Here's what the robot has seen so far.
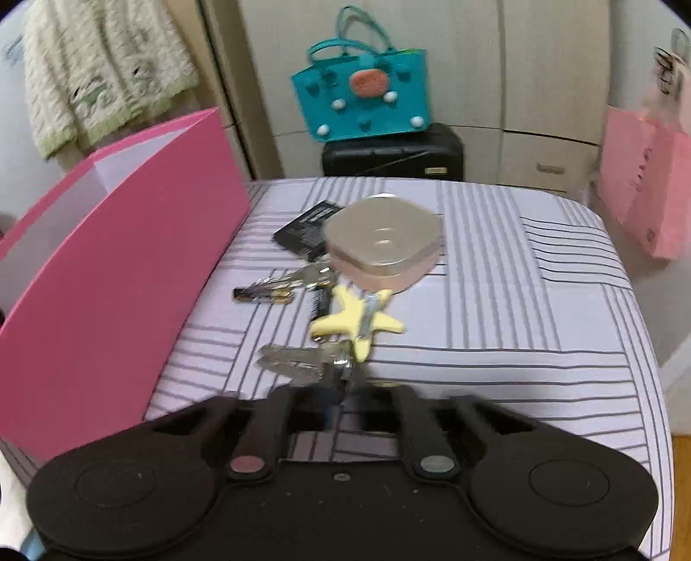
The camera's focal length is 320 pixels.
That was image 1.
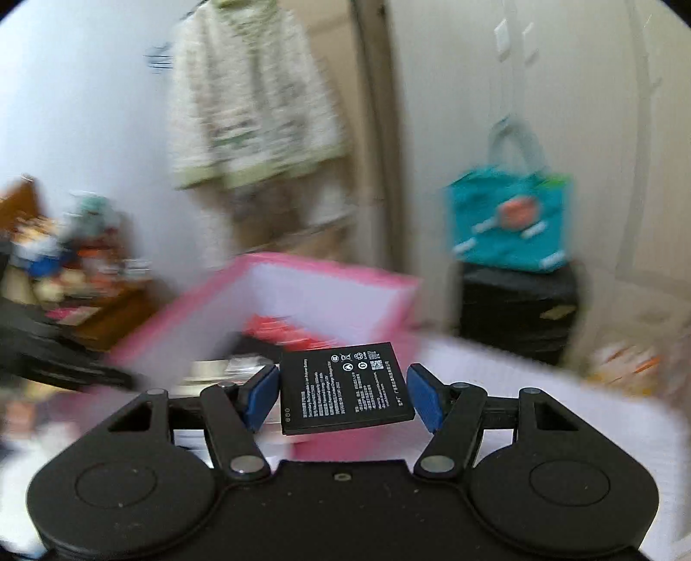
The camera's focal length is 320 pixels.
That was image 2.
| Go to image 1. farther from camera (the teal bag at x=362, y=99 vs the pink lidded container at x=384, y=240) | teal bag |
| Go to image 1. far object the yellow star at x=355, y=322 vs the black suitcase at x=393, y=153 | black suitcase |
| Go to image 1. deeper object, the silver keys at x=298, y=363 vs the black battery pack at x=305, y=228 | black battery pack |
